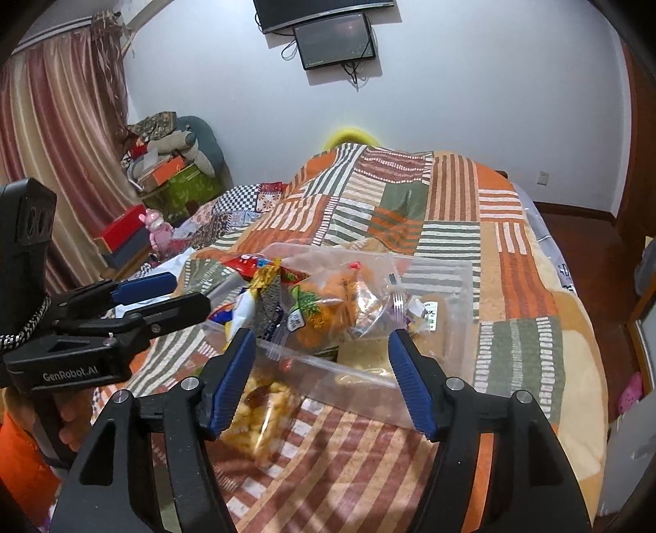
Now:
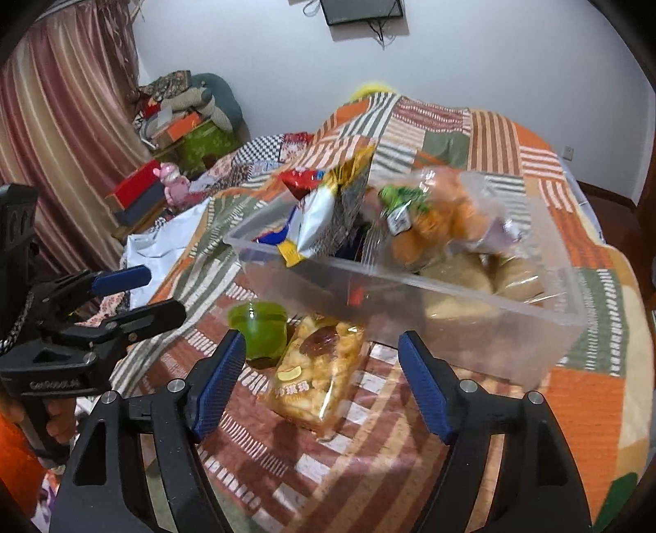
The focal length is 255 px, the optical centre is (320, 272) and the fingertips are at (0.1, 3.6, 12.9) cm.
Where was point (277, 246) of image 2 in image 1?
[224, 325]
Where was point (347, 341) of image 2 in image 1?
[276, 397]
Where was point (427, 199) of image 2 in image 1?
[317, 303]
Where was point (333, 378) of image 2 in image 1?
[265, 423]
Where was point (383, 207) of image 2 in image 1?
[292, 304]
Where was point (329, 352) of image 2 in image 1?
[264, 404]
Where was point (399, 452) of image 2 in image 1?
[318, 481]
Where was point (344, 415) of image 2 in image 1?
[278, 451]
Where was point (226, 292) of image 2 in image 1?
[198, 349]
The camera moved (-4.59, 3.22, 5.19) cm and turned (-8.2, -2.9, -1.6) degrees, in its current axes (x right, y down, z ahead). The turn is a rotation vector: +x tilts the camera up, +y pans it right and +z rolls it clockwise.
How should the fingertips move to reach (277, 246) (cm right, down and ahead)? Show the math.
Same point in image 1: (224, 325)
Lens distortion: too large to triangulate
Depth by eye ≈ 16.9 cm
Right of the camera = (x − centre x) × depth / focal length = (277 − 320) × 16.9 / 255 = -2.8 cm
Down from the camera = (y − centre y) × depth / focal length = (246 − 272) × 16.9 / 255 = -1.7 cm
From the fingertips = (right, down, depth) − fingertips = (-2.8, -1.7, 16.9) − (0.1, 3.6, 12.9) = (-2.9, -5.3, 4.0) cm
If I closed now, would that point be between the fingertips? no
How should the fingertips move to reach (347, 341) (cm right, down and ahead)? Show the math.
Same point in image 1: (276, 397)
Lens distortion: too large to triangulate
Depth by eye ≈ 15.6 cm
Right of the camera ≈ 1.7 cm
Down from the camera ≈ 4.4 cm
From the fingertips = (right, down, depth) − fingertips = (1.7, 4.4, 15.6) − (0.1, 3.6, 12.9) = (1.6, 0.8, 2.7) cm
If I closed now, would that point be between the fingertips? no
